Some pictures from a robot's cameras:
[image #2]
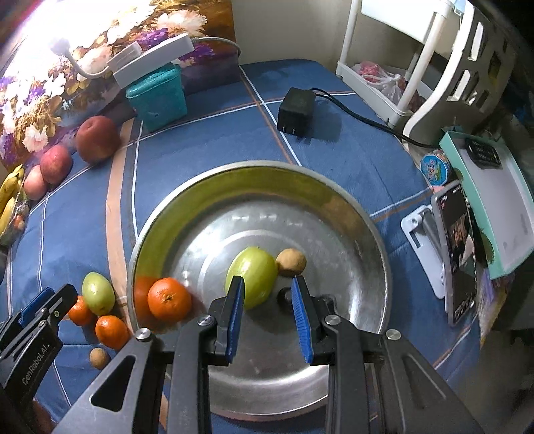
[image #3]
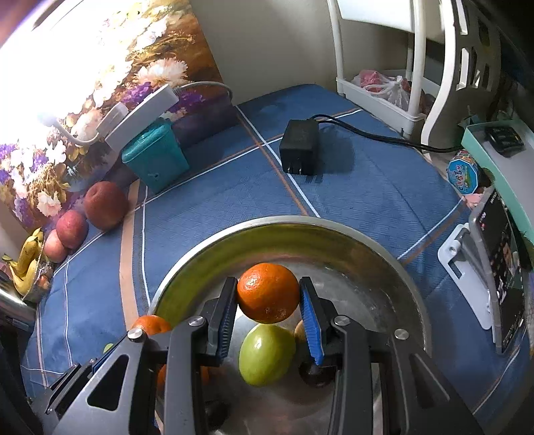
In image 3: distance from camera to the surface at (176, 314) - 16.5 centimetres
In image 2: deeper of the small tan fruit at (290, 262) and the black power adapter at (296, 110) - the black power adapter
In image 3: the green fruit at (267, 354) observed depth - 11.5 centimetres
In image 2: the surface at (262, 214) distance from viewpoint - 20.6 centimetres
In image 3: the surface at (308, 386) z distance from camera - 12.7 centimetres
